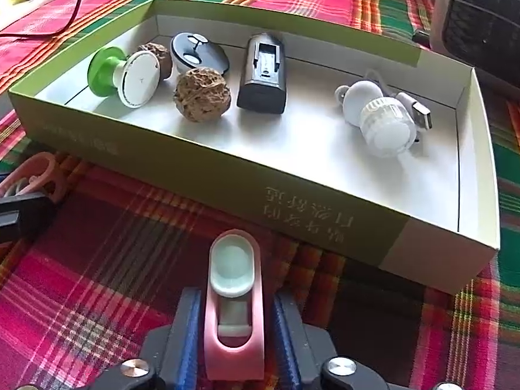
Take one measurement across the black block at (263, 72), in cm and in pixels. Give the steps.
Physical size ≈ 2.4 cm
Opposite edges: (243, 69), (285, 77)
Apparent size = √((285 − 243)² + (77 − 69)²) = 43 px
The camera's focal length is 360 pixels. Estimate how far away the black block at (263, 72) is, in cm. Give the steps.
Distance from the camera = focal length × physical size / apparent size = 360 × 2.4 / 43 = 20.1 cm
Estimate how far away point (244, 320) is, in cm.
10.7
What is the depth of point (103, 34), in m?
0.213
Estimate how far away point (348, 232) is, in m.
0.126
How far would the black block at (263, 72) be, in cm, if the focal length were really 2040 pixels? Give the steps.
Distance from the camera = focal length × physical size / apparent size = 2040 × 2.4 / 43 = 113.9 cm
